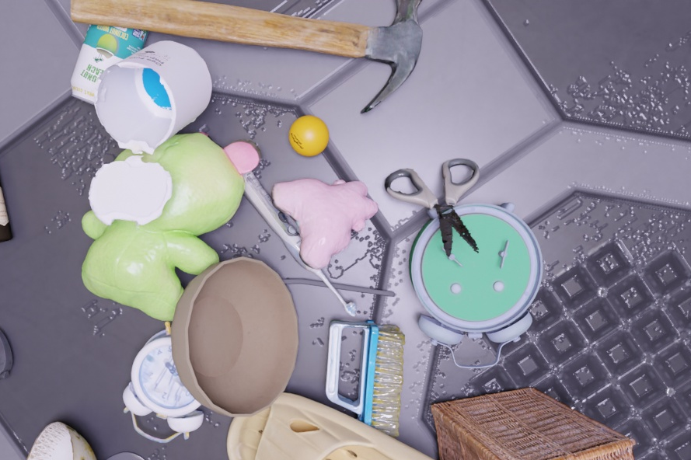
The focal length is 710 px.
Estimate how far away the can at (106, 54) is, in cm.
70.7
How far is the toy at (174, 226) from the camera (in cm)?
69.6
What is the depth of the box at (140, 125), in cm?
62.9
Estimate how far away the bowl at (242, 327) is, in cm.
69.3
